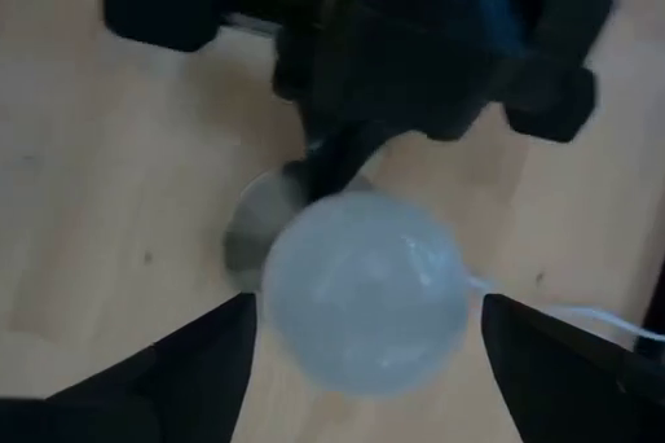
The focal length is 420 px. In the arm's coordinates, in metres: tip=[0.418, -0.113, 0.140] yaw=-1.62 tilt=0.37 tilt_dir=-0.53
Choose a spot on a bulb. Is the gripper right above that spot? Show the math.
Bulb: at (365, 272)
Spot straight below the gripper: (355, 298)
Gap right in the image ≈ 0.003 m
Gap up in the image ≈ 0.008 m
Image right, in the arm's axes = (cos(yaw), sin(yaw)) = (cos(-1.62), sin(-1.62)) = (-0.049, -0.999)
Image up, in the arm's axes = (-sin(yaw), cos(yaw)) = (0.999, -0.049)
Move = gap right * image right + gap up * image up = 0.003 * (-0.049, -0.999) + 0.008 * (0.999, -0.049) = (0.008, -0.003) m
Target = tip + move = (0.418, -0.113) + (0.008, -0.003) = (0.426, -0.116) m
Length of the move = sqrt(0.008^2 + (-0.003)^2) = 0.009 m
Lined up (within 0.02 m)? 0.009 < 0.02, so yes
